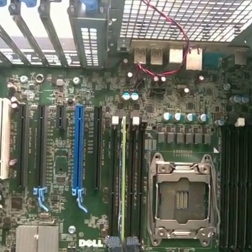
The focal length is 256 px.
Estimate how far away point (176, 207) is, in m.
0.284
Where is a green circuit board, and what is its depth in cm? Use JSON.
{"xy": [61, 164], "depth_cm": 28.5}
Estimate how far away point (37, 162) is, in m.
0.282
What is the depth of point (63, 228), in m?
0.283
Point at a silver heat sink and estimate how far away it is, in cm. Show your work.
Location: (37, 245)
Opposite edges: (15, 245), (57, 245)
Span in pixels = 57 − 15 = 42 px
Physical span ≈ 4.5 cm
Distance from the camera = focal length × physical span / span in pixels = 256 × 4.5 / 42 = 27.4 cm
